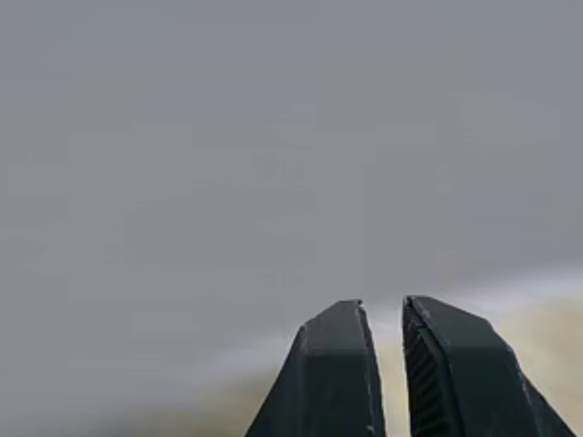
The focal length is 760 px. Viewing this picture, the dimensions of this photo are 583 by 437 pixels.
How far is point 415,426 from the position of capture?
3.19 inches

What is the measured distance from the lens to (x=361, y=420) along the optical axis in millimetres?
70

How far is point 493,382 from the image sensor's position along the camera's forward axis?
0.07m

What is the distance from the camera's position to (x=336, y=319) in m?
0.09

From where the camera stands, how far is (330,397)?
0.237ft

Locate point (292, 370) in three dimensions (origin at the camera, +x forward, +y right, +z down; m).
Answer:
(0.077, 0.000, 0.016)

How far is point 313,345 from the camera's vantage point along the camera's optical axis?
0.266 ft

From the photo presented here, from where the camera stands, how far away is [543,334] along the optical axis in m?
0.21

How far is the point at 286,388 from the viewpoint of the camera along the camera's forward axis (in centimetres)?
7.5

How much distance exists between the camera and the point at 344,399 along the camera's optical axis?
7.2 centimetres
